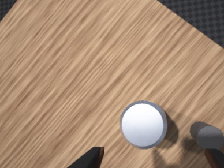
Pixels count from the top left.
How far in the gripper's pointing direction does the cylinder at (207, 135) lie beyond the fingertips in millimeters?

Approx. 98 mm.

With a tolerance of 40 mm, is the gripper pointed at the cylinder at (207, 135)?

no

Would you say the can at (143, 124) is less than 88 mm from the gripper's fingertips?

yes

